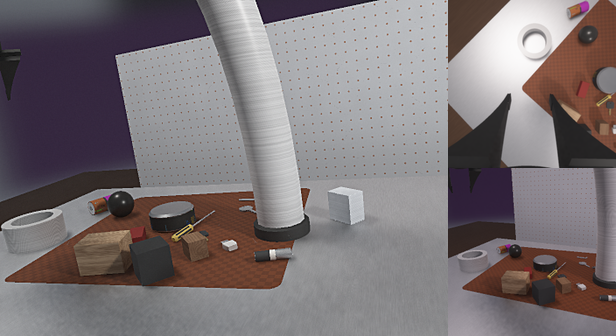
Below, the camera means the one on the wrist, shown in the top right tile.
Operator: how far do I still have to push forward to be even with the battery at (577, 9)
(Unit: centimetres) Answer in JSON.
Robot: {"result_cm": 31.0}
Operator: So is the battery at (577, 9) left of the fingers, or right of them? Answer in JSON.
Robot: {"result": "right"}
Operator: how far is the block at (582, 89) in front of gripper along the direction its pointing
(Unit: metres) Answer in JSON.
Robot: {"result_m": 0.197}
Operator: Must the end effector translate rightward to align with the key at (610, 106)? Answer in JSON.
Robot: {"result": true}
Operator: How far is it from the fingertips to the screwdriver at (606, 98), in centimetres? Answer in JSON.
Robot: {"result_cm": 36.5}
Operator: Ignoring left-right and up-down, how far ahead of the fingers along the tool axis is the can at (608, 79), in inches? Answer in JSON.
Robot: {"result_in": 7.8}
